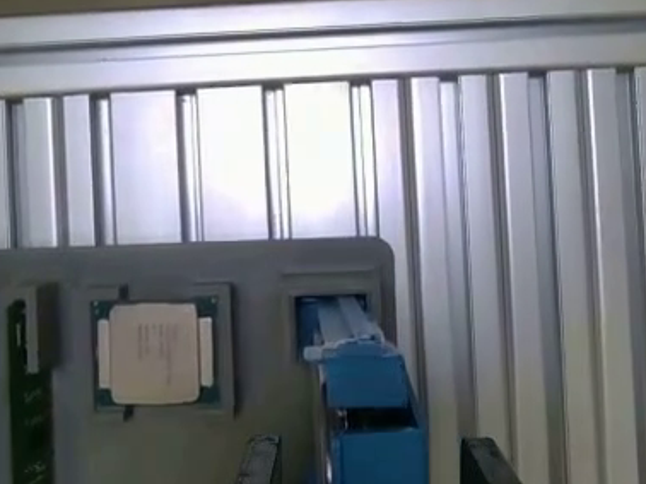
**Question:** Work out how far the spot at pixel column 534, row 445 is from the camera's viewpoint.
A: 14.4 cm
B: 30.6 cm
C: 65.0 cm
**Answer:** B: 30.6 cm

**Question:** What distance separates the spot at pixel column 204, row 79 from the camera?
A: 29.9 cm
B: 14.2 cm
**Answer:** A: 29.9 cm

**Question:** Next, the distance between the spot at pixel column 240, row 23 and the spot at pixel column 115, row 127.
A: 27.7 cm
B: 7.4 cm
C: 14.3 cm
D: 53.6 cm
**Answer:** B: 7.4 cm

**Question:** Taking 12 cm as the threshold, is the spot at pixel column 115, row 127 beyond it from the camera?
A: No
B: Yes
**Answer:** B: Yes

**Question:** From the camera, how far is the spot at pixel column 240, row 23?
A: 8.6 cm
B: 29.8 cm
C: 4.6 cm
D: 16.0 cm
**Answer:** B: 29.8 cm

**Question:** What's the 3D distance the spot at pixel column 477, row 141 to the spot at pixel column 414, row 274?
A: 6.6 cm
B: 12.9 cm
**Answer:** A: 6.6 cm

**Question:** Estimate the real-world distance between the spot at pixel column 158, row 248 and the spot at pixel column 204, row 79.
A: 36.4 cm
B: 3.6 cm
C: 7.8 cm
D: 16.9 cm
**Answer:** C: 7.8 cm

